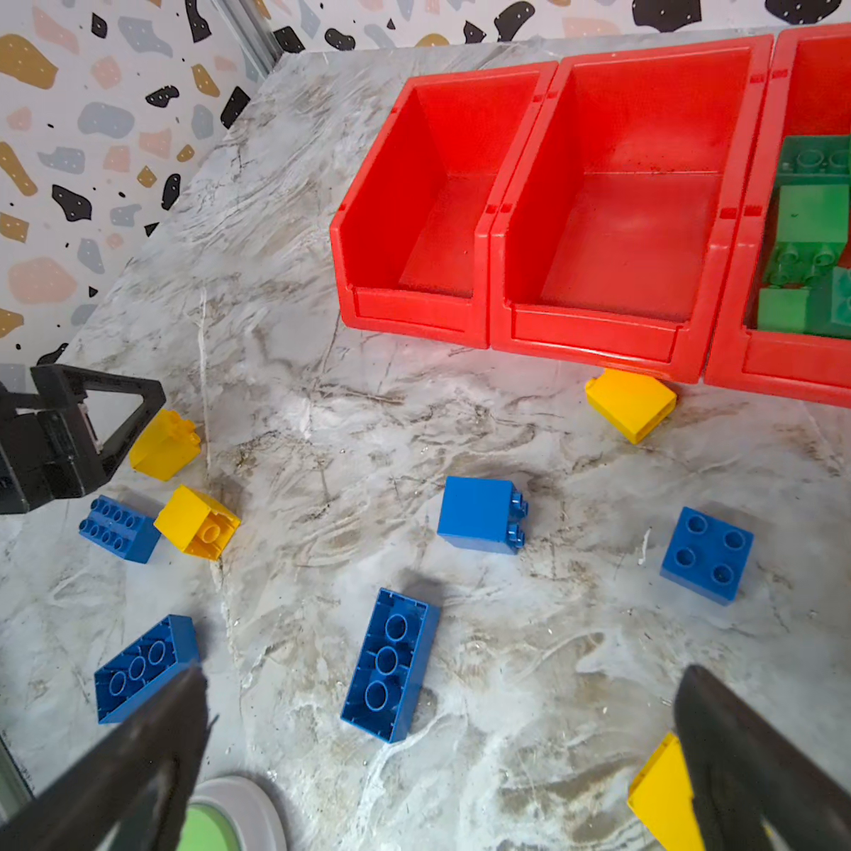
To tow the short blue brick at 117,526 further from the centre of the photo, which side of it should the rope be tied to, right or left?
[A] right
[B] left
[B]
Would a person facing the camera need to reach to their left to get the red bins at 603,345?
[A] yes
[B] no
[A]
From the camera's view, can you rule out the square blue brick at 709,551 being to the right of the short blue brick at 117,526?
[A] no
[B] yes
[A]
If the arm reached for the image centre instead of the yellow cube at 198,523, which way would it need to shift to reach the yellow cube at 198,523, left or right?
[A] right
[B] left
[B]
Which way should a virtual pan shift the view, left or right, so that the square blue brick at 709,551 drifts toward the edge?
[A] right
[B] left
[B]
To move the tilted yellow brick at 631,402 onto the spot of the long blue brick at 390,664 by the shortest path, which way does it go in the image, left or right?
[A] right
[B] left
[B]
